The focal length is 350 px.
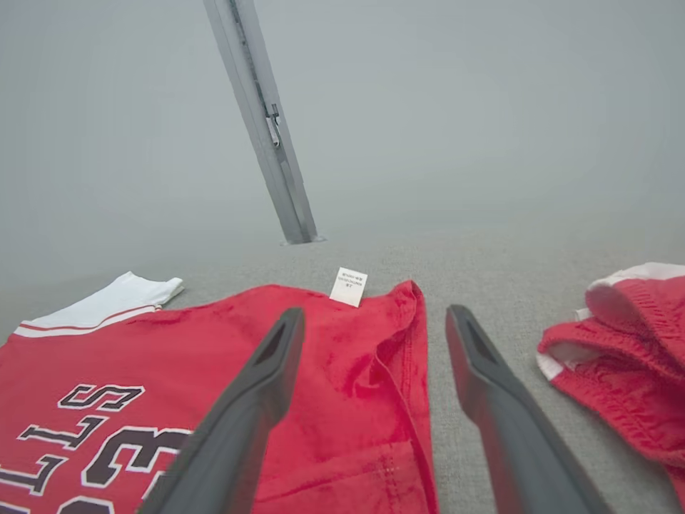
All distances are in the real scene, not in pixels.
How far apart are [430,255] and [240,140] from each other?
0.484 m

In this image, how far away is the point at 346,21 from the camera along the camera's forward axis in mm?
570

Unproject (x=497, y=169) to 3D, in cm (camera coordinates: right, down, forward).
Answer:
(28.0, -15.8, 62.9)

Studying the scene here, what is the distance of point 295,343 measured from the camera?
9.2 centimetres

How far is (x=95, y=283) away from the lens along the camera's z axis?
1.587ft

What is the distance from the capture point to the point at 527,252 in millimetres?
329

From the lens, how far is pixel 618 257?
0.968 feet

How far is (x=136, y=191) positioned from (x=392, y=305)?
71.6 cm

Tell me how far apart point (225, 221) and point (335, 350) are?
24.11 inches

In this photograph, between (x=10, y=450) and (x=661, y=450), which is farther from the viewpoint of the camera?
(x=10, y=450)

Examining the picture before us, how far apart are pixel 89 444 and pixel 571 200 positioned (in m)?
0.745

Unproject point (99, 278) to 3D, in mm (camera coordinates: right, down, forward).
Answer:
(-332, 30, 503)

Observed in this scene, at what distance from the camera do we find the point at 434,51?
56.3 cm

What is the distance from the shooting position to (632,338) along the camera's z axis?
7.04 inches

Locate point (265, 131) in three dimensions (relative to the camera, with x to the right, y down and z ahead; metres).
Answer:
(-0.140, -0.230, 0.682)

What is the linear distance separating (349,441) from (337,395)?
3.0cm

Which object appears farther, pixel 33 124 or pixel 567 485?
pixel 33 124

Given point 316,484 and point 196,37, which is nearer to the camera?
point 316,484

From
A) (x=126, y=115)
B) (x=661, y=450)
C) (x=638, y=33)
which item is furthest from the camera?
(x=126, y=115)

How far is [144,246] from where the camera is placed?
2.808 feet

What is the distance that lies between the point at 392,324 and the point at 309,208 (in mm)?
523

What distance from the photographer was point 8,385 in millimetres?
296

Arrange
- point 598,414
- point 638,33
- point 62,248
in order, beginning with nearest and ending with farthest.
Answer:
point 598,414 → point 638,33 → point 62,248
